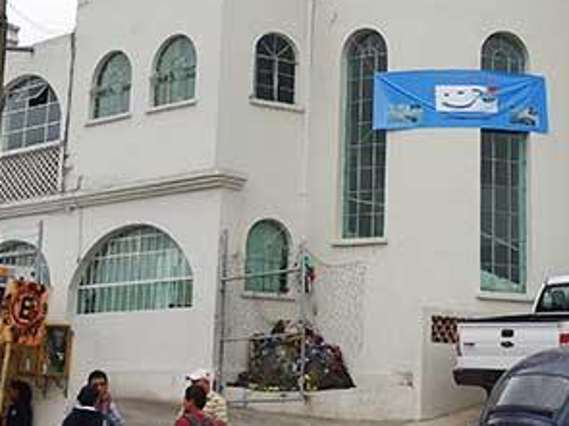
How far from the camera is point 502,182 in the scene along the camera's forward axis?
67.8 feet

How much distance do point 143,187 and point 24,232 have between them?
4.24 m

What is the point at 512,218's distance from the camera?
67.7ft

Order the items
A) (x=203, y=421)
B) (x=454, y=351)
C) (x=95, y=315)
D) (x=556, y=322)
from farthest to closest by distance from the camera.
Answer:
(x=95, y=315) > (x=454, y=351) > (x=556, y=322) > (x=203, y=421)

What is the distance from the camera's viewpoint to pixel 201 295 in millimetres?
20151

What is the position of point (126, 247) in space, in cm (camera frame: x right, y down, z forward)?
(-297, 65, 2234)

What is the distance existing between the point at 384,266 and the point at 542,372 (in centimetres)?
787

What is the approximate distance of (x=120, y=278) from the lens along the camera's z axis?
73.1ft

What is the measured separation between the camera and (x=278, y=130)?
21532mm

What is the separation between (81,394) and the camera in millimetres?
11750

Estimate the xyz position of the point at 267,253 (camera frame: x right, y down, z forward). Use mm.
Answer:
(-303, 736, 21219)

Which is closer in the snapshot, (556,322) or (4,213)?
(556,322)

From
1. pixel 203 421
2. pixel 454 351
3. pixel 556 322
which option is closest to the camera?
pixel 203 421

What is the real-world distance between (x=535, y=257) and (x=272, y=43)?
6.34 meters

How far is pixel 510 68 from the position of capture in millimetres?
21169

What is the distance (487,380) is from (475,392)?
10.1 ft

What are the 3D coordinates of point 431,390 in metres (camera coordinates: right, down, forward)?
(2.30, 2.79, 18.07)

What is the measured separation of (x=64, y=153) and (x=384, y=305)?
7.92 meters

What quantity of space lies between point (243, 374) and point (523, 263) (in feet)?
17.7

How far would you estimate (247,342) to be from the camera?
65.8 ft

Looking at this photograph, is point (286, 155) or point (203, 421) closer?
point (203, 421)

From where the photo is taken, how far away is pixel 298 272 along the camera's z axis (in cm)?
2084

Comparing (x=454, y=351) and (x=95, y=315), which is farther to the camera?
(x=95, y=315)
